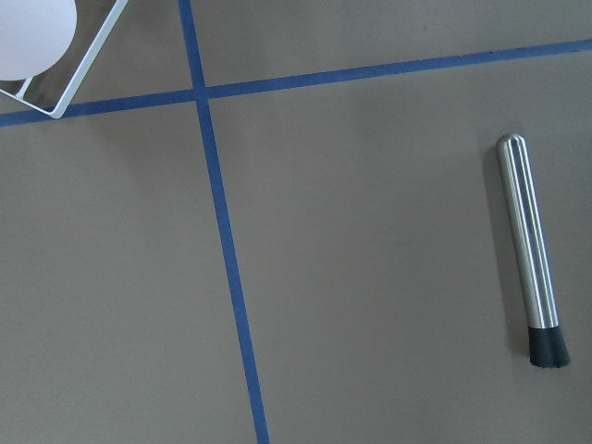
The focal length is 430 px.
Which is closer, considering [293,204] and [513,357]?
[293,204]

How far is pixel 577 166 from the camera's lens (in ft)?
1.338

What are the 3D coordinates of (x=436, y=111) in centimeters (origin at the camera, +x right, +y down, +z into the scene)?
(12.5, -10.2, 38.6)

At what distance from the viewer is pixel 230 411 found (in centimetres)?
35.8

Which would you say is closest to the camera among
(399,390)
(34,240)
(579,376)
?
(34,240)

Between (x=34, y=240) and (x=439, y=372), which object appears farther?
(x=439, y=372)

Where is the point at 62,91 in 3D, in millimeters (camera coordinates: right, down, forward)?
(-184, -105, 337)

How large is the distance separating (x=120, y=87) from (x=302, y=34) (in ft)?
0.513

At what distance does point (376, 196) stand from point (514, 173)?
12.5cm

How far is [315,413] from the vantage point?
369 millimetres

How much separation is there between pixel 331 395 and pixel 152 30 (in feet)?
1.112

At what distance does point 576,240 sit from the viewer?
0.408 metres

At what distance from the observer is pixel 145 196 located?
34.8cm

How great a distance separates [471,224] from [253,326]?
0.705 feet

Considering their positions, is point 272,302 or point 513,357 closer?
point 272,302

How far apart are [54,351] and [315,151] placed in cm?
26.5

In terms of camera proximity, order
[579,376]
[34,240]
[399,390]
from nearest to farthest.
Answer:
[34,240]
[399,390]
[579,376]

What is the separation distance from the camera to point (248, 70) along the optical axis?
36.1 centimetres

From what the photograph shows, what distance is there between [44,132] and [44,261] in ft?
0.330

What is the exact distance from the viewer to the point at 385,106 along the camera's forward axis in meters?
0.379

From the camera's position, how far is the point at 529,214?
381mm

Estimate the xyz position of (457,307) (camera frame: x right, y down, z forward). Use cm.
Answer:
(14.5, 7.5, 38.9)

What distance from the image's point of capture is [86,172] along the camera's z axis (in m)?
0.341
